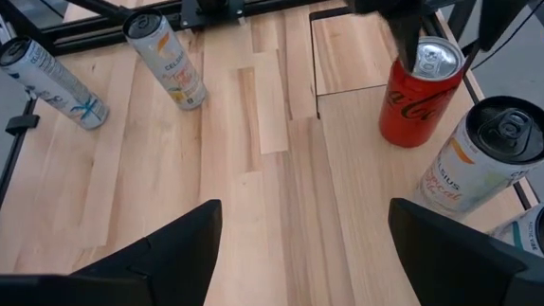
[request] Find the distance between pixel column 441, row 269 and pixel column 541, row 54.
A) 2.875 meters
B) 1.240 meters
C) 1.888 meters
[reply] C
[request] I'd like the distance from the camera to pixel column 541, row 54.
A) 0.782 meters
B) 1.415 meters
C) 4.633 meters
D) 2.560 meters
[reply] B
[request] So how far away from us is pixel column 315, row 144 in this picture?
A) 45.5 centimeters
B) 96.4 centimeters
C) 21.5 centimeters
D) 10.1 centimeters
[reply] A
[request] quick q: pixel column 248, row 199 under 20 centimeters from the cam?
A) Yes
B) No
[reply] B
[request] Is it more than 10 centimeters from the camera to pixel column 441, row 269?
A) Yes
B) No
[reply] B
